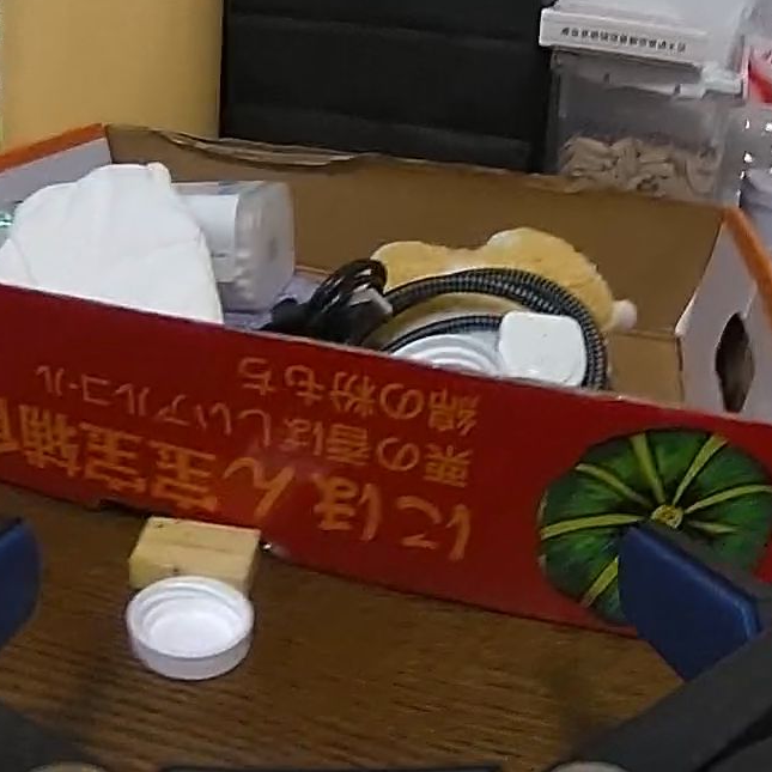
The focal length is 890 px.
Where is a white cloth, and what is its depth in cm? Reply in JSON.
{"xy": [104, 243], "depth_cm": 28.0}
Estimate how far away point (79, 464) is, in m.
0.250
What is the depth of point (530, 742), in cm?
18.3
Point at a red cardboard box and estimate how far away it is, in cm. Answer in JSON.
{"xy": [212, 411], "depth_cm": 22.6}
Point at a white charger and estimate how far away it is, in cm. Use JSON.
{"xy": [541, 345], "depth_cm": 25.2}
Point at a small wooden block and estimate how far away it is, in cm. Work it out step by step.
Pixel: (196, 551)
Edge pixels: (132, 552), (259, 555)
Span in pixels = √((259 - 132)² + (555 - 552)²) = 127 px
Real span ≈ 3.4 cm
Depth = focal length · real span / span in pixels = 890 · 3.4 / 127 = 23.8 cm
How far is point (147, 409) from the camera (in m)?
0.233
